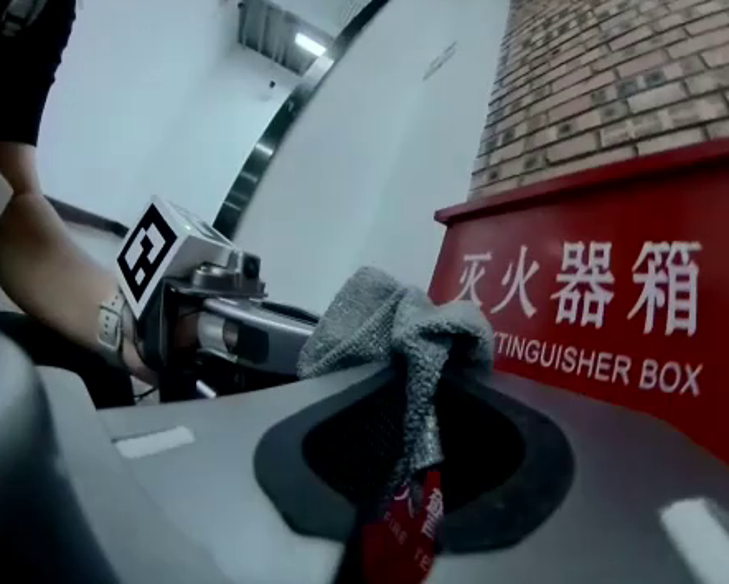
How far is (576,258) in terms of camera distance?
14.9 cm

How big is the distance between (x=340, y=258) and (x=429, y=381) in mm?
599

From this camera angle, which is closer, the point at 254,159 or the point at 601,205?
the point at 601,205

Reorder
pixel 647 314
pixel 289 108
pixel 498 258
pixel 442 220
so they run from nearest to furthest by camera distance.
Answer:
pixel 647 314 → pixel 498 258 → pixel 442 220 → pixel 289 108

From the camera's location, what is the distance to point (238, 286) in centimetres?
19.0

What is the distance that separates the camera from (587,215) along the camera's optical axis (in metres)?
0.142

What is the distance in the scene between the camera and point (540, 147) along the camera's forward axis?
1.297ft

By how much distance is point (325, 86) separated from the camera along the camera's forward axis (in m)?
0.567

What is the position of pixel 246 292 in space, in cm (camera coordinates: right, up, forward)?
(-9.3, -0.3, 19.9)

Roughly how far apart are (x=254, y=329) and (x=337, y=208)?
0.572m

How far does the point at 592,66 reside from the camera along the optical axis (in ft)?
0.858

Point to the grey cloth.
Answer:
(391, 317)

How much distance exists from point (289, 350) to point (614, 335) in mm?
204

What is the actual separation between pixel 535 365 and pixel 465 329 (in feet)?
0.396

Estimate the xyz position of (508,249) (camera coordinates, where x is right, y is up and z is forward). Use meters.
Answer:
(0.140, 0.038, 0.214)

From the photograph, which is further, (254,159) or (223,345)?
(254,159)

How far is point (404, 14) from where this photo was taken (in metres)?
0.556

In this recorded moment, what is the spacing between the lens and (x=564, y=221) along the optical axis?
16.2 centimetres
